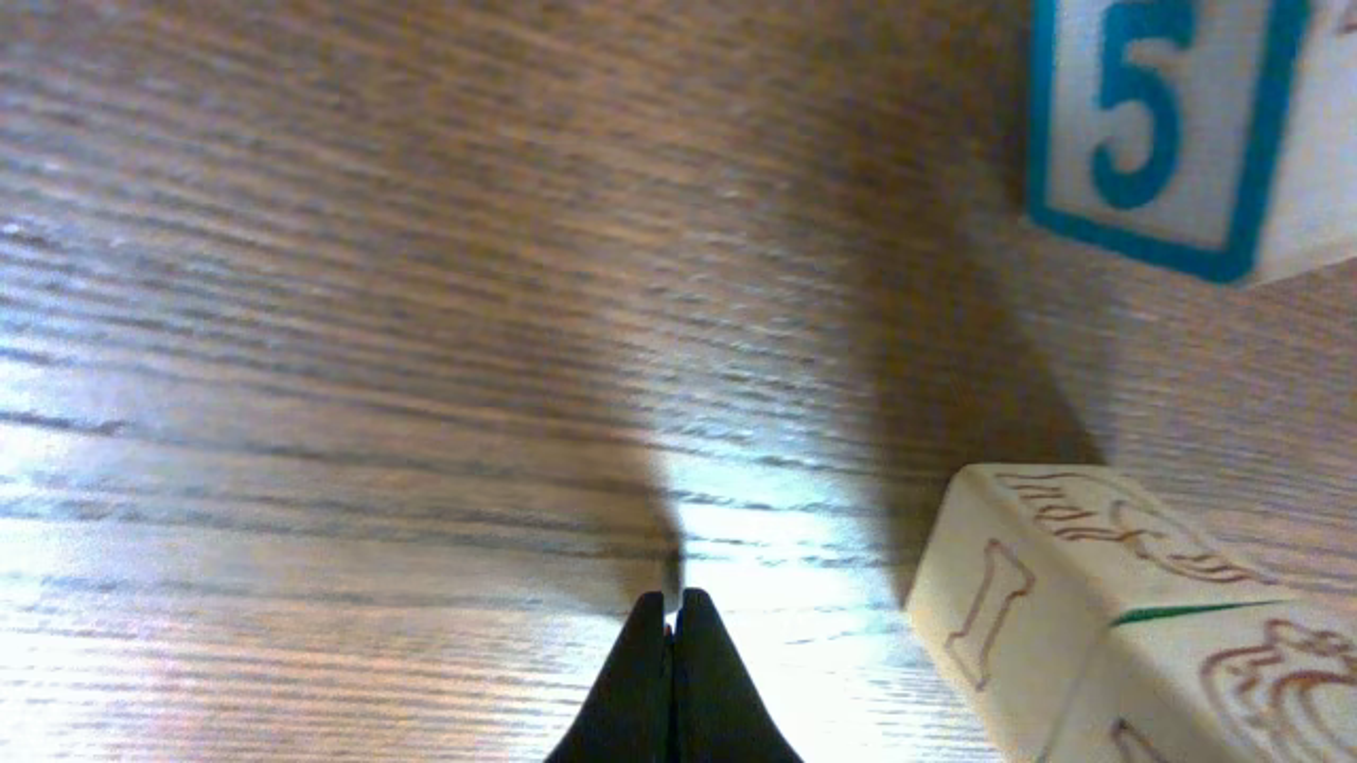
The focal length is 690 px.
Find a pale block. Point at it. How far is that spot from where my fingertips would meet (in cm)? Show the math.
Where the fingertips would meet: pixel (673, 626), depth ≈ 9.5 cm
Pale block: pixel (1063, 554), depth ≈ 8.3 cm
Ahead = object depth - fingertip depth = 8.3 - 9.5 = -1.2 cm
Right of the fingertips ≈ 4.8 cm
Down from the fingertips ≈ -1.3 cm
Distance = sqrt(ahead^2 + right^2 + down^2) = sqrt((-1.2)^2 + 4.8^2 + (-1.3)^2) = 5.1 cm
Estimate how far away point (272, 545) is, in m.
0.082
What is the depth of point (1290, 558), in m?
0.130
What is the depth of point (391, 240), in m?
0.071
